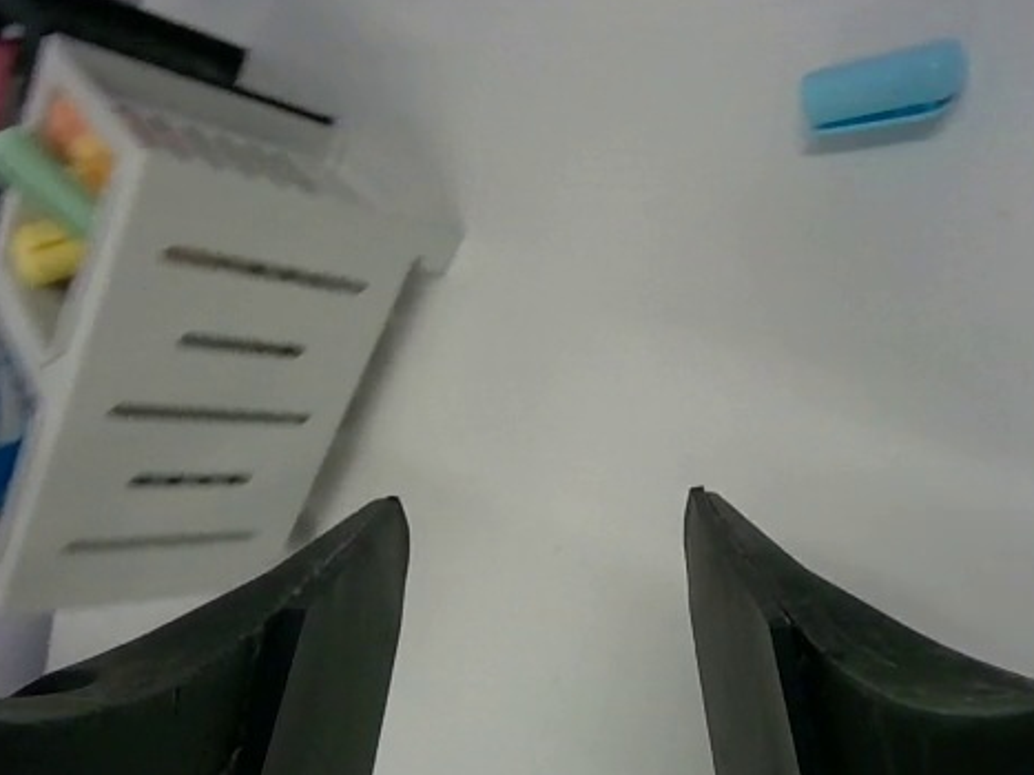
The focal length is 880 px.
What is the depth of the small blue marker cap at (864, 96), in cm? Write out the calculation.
Physical size ~ 4.2 cm
Edge pixels: (805, 111), (967, 71)
Apparent size = sqrt((967 - 805)**2 + (111 - 71)**2) = 167 px
Distance = focal length * physical size / apparent size = 880 * 4.2 / 167 = 22.1 cm
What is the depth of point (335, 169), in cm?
38.6
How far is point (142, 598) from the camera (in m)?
0.358
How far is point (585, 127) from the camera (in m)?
0.321
